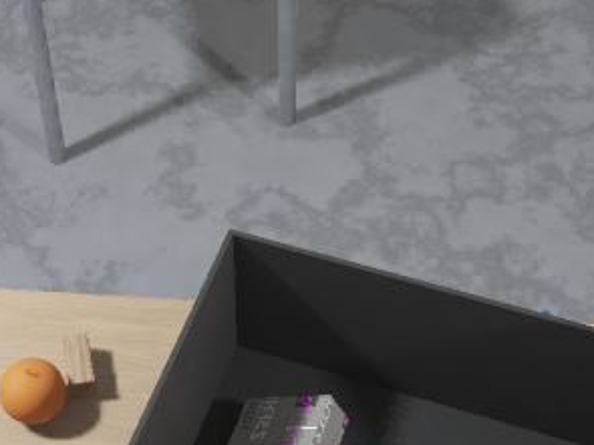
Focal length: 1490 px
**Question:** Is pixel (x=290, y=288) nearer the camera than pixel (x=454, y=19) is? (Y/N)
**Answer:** Y.

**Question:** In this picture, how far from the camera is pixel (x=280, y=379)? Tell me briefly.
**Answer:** Roughly 1.38m.

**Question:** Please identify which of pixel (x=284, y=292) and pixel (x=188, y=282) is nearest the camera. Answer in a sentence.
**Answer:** Pixel (x=284, y=292) is nearer.

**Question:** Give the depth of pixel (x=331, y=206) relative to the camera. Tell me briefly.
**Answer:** 2.34m from the camera.

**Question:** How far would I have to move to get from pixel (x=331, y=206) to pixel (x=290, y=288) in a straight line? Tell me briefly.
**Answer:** Roughly 1.04m.

